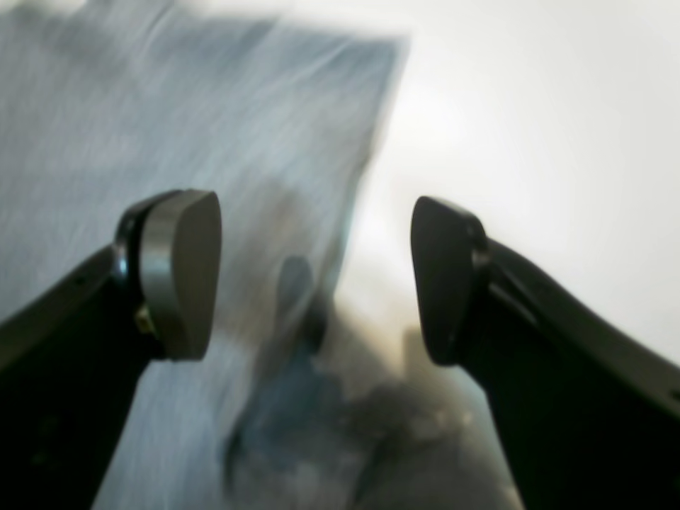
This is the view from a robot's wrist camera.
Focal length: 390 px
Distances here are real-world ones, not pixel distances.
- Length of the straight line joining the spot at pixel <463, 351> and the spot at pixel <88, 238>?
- 23.9 centimetres.
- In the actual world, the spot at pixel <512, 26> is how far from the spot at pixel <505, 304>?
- 18.2 centimetres.
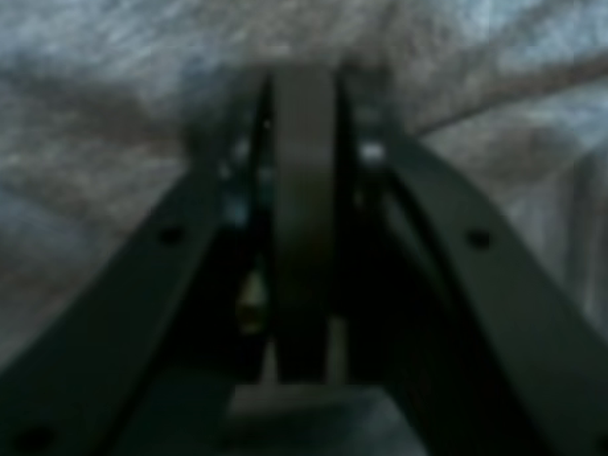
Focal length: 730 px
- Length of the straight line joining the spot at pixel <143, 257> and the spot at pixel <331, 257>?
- 2.5 centimetres.
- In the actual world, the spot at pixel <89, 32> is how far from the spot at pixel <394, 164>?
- 6.3 centimetres.
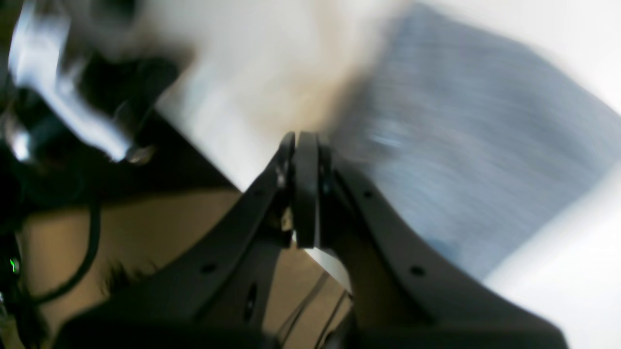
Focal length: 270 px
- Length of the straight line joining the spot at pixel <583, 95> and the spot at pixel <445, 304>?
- 24.6 centimetres.
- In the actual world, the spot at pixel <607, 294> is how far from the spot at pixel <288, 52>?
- 36.7 centimetres.
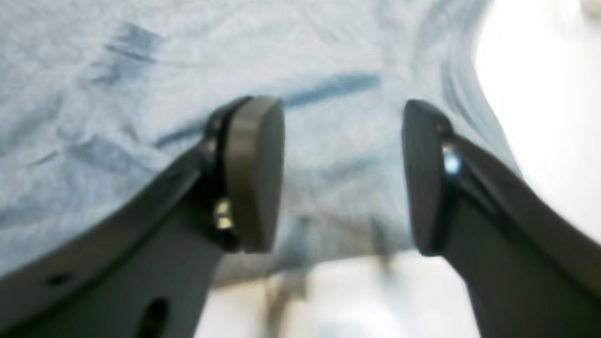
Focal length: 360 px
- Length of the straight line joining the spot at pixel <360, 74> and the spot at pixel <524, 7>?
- 14.6 centimetres.
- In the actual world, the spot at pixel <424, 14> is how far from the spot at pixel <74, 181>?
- 26.4 centimetres.
